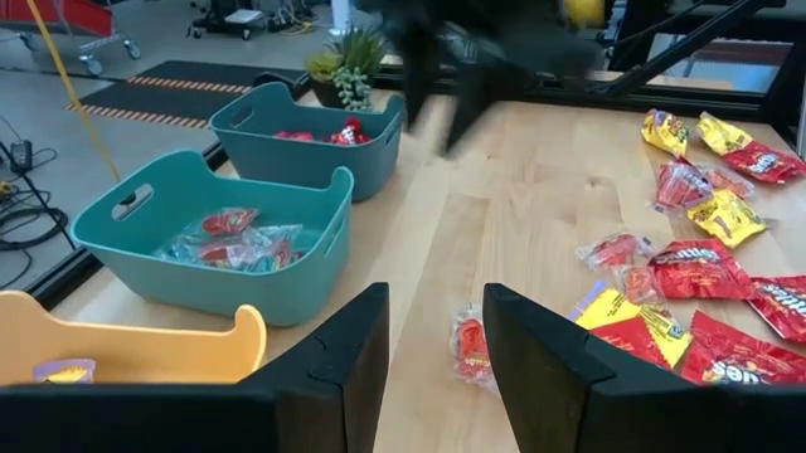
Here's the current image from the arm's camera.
1. Hit the yellow packet at pixel 664,131 from its left side, as seen in the image: would it move toward the picture's middle?
No
2. Would a stick that only spans the distance from the camera to the red candy packet at pixel 698,272 be long enough to touch the yellow packet at pixel 664,131 from the camera?
No
